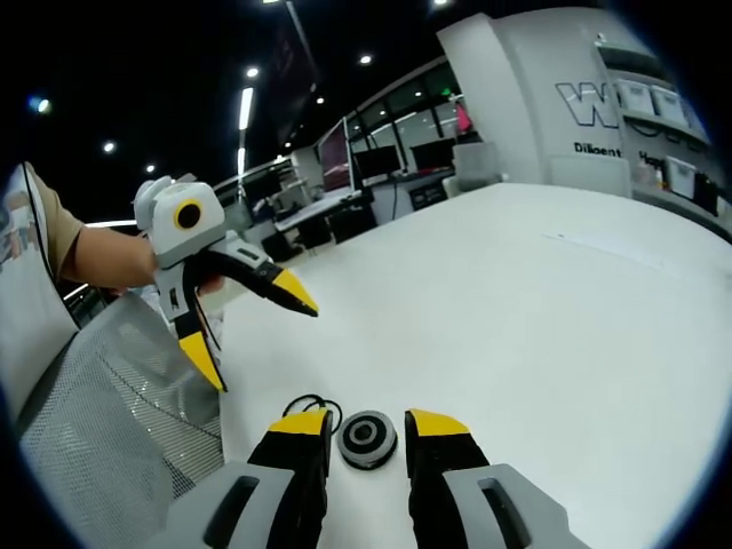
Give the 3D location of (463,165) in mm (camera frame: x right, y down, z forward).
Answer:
(777, -1018, 1703)

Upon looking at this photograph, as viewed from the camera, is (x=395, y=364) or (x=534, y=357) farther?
(x=395, y=364)

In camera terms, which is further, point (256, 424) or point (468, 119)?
point (468, 119)

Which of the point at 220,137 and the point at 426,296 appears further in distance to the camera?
the point at 220,137

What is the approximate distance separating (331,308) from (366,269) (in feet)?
0.386

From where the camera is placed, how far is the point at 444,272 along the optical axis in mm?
345

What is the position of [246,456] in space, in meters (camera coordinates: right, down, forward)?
(-0.111, 0.151, 0.157)

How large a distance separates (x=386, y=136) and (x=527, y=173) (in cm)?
253.0

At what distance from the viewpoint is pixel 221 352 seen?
0.325m

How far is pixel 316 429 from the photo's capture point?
0.085 m

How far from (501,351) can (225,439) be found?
0.281 m

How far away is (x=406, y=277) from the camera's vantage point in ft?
1.198

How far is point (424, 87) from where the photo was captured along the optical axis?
2.330 metres

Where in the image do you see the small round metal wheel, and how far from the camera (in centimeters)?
(366,439), 14.1 centimeters

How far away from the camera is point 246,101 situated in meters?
1.859

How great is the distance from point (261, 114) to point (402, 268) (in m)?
3.618

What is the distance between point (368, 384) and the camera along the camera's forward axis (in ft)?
0.681

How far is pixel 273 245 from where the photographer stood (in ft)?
10.554
